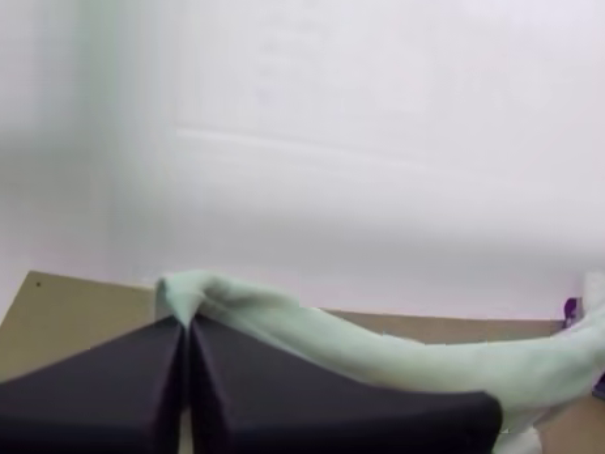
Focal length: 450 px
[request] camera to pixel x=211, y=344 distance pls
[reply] 8.1 centimeters
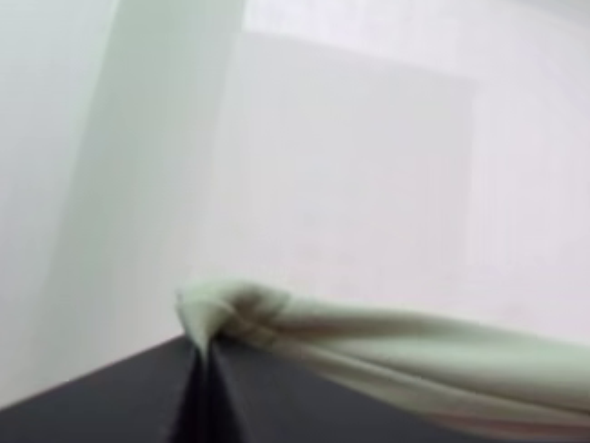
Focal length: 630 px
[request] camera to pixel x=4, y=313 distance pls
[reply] 53.6 centimeters
